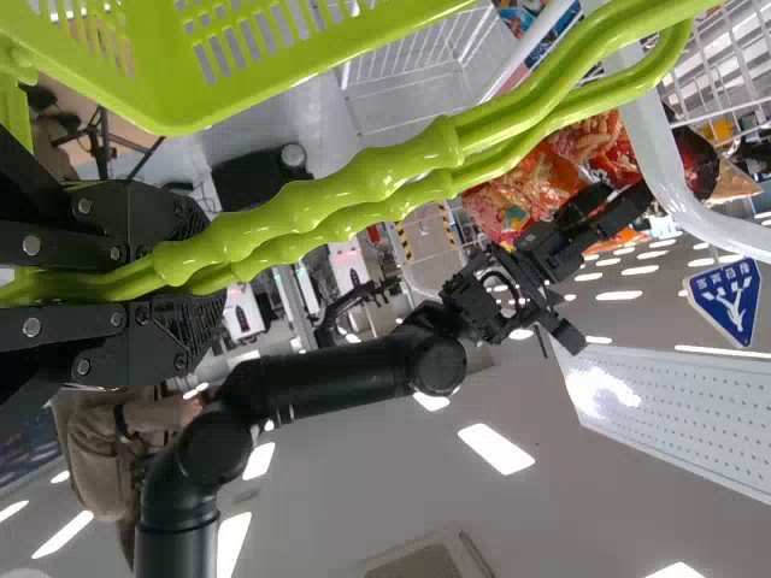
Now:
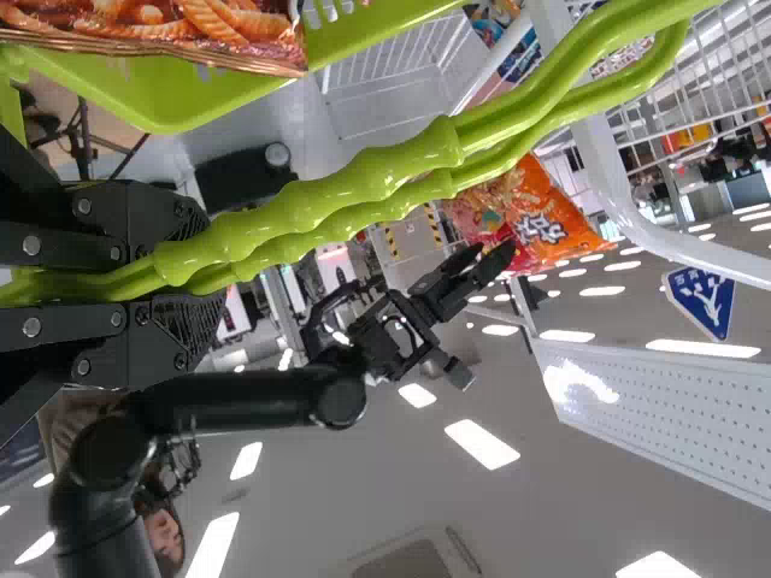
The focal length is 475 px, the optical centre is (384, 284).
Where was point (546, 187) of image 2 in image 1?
[575, 180]
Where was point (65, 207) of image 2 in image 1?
on the gripper
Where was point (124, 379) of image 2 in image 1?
on the gripper
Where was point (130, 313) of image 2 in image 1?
on the gripper
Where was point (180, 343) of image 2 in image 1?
on the gripper
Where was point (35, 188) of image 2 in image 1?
on the gripper
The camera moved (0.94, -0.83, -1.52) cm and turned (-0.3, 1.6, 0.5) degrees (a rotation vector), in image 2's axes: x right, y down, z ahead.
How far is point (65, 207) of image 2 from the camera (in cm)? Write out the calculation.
Same point in image 1: it moves with the camera, so can't triangulate
Depth ≈ 13.6 cm
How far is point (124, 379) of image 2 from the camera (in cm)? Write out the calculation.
Same point in image 1: it moves with the camera, so can't triangulate
Depth ≈ 15.5 cm
